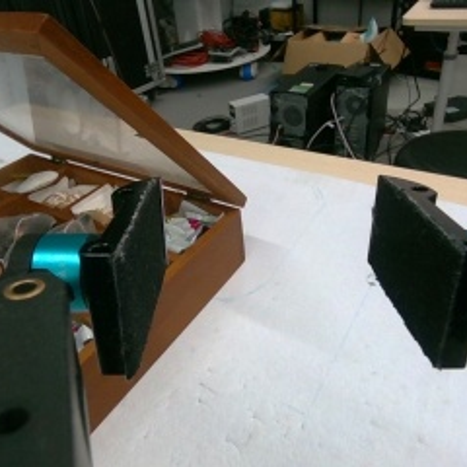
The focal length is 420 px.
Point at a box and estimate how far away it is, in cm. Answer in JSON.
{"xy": [322, 43], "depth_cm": 236.0}
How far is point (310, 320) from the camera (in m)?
0.293
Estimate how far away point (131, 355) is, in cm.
8.3
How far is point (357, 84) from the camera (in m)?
1.665
